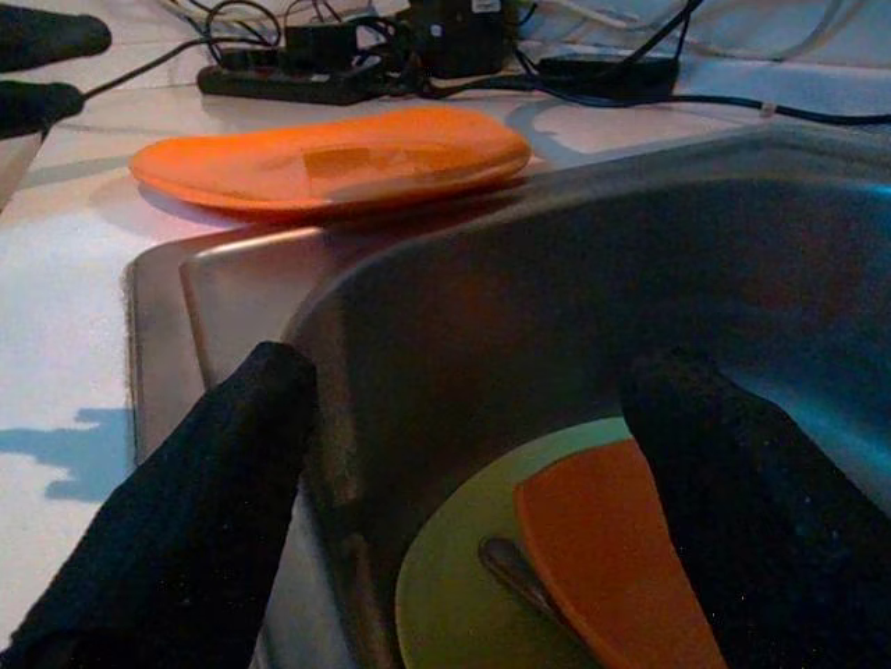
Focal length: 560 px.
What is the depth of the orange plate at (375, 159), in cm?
32.4
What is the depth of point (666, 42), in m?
0.49
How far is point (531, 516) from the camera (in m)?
0.27
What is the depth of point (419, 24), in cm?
65.1
